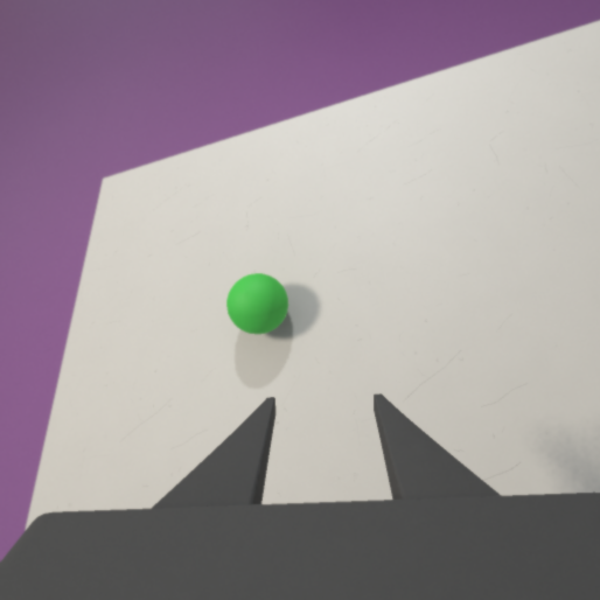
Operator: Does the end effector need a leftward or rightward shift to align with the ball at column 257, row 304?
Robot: left
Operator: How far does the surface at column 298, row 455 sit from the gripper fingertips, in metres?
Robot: 0.190 metres
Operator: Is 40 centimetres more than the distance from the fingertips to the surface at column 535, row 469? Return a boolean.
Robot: true
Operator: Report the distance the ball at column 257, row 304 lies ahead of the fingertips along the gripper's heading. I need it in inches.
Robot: 6.8 inches
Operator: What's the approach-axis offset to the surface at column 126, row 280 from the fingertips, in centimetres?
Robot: 30.1 centimetres
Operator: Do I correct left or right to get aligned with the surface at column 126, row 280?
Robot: left
